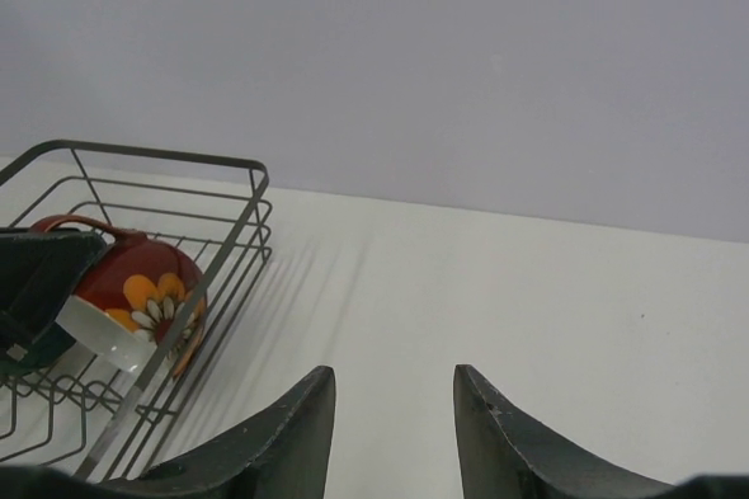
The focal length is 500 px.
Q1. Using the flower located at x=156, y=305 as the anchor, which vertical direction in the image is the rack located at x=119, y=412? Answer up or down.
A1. down

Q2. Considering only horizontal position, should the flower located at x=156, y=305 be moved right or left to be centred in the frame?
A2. right

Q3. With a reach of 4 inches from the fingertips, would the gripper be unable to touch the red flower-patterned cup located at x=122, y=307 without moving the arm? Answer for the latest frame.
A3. yes

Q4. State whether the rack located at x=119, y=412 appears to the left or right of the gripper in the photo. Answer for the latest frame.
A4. left

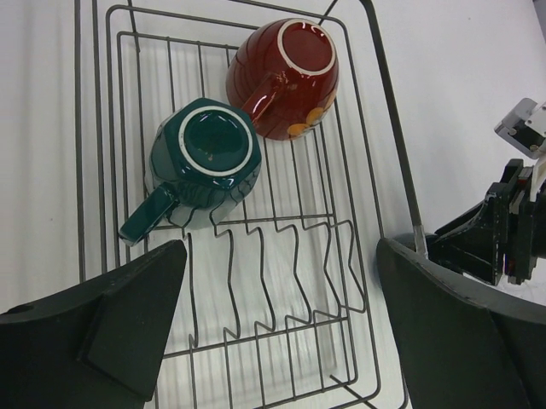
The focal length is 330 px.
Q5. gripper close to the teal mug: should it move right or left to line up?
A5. left

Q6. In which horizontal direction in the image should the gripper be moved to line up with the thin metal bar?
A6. left

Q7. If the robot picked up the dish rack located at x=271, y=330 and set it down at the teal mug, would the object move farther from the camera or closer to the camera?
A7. closer

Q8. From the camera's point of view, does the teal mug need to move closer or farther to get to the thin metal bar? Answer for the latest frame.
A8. farther

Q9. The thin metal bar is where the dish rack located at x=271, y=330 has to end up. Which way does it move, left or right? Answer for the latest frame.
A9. left

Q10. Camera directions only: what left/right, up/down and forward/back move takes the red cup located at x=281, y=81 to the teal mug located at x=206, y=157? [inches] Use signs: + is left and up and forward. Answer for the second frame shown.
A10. [1.9, -3.0, -3.0]

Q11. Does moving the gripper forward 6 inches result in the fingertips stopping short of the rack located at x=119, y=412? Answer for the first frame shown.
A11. no

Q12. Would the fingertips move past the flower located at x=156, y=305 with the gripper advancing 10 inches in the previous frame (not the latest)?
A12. yes

